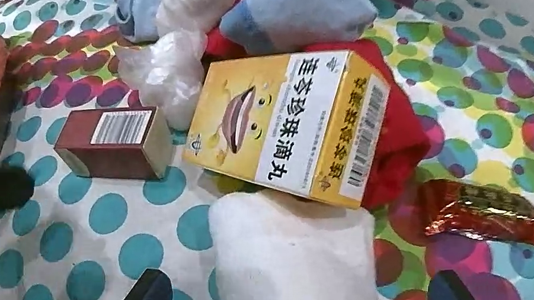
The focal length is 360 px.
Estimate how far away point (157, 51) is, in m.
0.193
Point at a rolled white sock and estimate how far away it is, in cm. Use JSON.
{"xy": [294, 277], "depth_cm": 11.4}
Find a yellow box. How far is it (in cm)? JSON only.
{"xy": [290, 128], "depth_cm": 12.4}
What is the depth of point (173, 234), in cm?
17.1
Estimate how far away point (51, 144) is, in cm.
20.6
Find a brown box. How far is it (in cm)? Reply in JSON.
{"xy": [114, 142], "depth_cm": 16.7}
